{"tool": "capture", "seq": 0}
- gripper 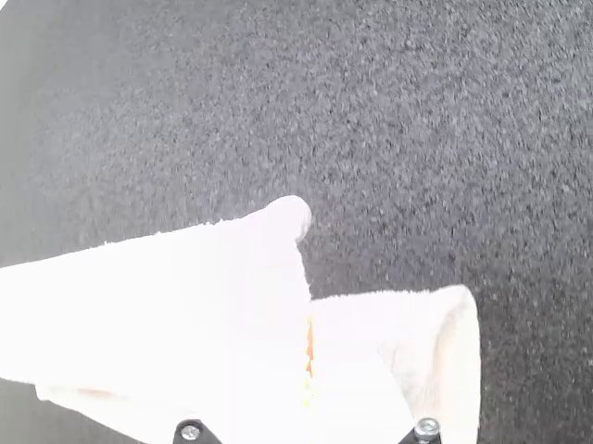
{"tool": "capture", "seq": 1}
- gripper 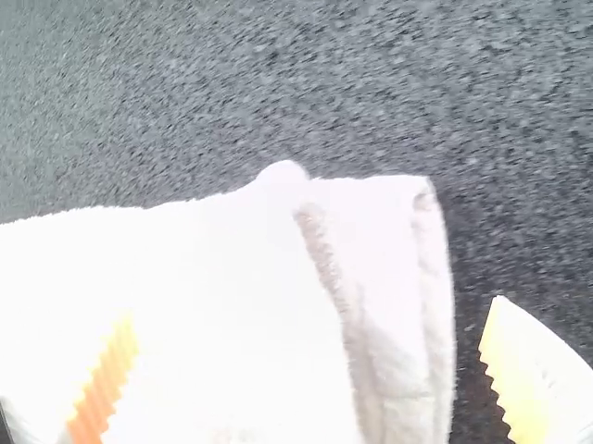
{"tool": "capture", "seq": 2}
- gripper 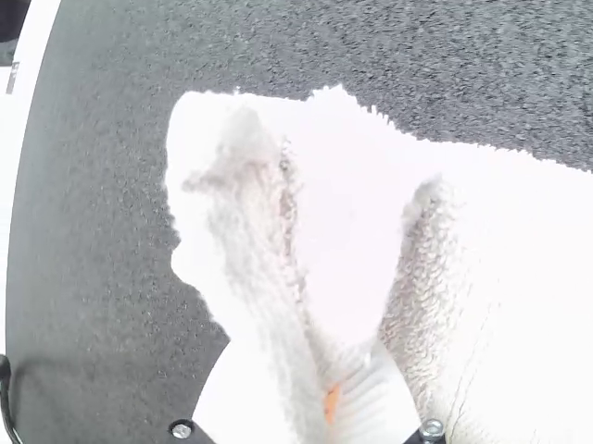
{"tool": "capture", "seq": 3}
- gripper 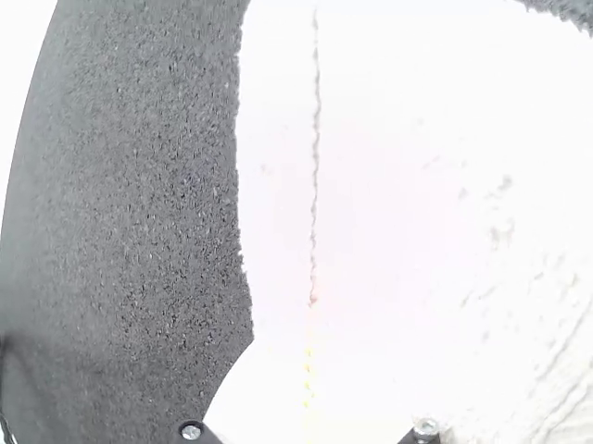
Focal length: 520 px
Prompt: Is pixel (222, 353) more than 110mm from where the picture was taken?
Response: Yes

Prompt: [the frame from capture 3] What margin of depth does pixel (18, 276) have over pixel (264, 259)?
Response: Along the optical axis, pixel (18, 276) is offset behind pixel (264, 259) by 196mm.

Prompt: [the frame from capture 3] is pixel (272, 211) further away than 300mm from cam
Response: No

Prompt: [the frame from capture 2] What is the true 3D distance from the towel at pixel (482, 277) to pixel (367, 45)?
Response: The distance of the towel at pixel (482, 277) from pixel (367, 45) is about 103mm.

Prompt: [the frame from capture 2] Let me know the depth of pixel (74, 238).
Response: The range from the camera to pixel (74, 238) is 347mm.

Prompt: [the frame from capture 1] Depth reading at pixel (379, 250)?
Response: The depth of pixel (379, 250) is 114mm.

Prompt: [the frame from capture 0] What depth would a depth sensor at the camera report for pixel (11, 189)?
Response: Looking through the camera, pixel (11, 189) is about 515mm away.

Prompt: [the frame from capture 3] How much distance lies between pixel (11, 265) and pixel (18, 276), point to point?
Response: Pixel (18, 276) lies at a distance from pixel (11, 265) of about 24mm.

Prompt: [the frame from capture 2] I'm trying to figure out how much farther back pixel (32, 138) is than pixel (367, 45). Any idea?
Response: The depth offset of pixel (32, 138) relative to pixel (367, 45) is 232mm.

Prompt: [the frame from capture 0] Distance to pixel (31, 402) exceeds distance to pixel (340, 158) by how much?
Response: How much farther pixel (31, 402) is than pixel (340, 158) from the camera: 228mm.

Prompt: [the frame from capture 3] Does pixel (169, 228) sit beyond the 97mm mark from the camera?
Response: Yes

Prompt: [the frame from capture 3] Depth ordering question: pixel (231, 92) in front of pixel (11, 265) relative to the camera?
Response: Yes

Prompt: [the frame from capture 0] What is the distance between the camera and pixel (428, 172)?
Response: The distance from the camera to pixel (428, 172) is 224mm.

